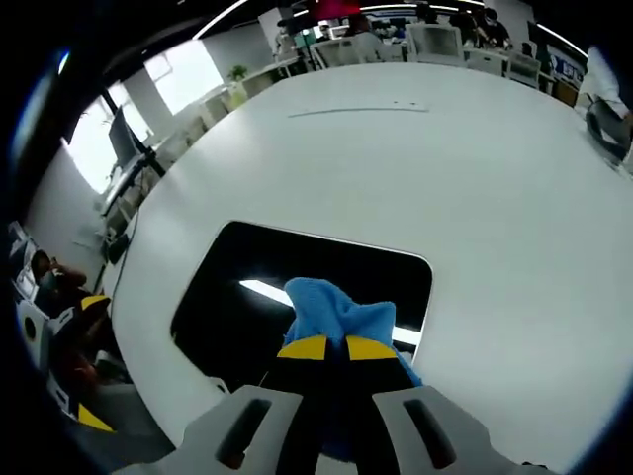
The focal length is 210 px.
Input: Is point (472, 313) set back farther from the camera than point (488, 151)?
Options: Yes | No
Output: No
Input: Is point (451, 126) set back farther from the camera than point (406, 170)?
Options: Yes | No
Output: Yes
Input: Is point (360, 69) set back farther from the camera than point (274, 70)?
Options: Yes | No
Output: No
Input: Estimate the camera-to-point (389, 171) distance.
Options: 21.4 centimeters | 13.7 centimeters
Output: 21.4 centimeters
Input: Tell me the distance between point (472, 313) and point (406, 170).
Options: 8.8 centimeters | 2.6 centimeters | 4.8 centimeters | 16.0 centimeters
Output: 16.0 centimeters
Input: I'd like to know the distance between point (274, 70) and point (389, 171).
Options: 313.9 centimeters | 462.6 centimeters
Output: 462.6 centimeters
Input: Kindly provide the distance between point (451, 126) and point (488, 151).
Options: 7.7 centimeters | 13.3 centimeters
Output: 7.7 centimeters
